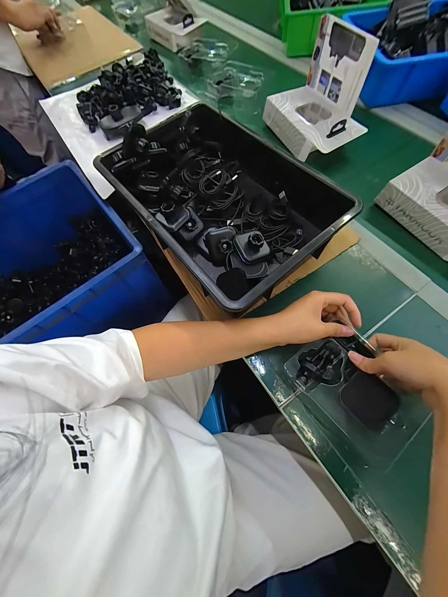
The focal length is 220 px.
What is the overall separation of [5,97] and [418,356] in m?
1.38

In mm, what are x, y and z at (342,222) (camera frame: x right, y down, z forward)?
(175, -112, 329)

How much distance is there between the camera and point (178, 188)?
0.39 m

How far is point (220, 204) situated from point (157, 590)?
48.9cm

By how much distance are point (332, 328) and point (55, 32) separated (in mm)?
1409

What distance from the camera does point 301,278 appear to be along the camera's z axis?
0.40m

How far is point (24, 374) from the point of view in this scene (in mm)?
199

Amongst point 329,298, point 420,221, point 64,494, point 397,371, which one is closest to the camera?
point 64,494

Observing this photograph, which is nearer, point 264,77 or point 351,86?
point 351,86

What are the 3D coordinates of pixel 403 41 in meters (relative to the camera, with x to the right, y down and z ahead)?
(0.430, -0.615, 0.533)

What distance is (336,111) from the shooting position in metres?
0.52

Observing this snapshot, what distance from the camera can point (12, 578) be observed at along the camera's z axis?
5.43 inches

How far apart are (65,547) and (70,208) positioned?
2.665 ft

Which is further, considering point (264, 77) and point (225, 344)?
point (264, 77)

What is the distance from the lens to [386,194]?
1.408 ft

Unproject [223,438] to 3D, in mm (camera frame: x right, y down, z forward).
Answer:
(-1, 305, 487)

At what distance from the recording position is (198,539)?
0.24 m

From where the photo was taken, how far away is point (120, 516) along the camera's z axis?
0.19 meters

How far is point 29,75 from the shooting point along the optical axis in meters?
0.82

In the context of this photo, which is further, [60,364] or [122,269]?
[122,269]

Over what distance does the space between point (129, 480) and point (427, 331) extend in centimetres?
45.5

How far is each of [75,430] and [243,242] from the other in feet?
1.10

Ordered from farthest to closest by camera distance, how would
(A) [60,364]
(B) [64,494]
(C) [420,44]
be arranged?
(C) [420,44]
(A) [60,364]
(B) [64,494]
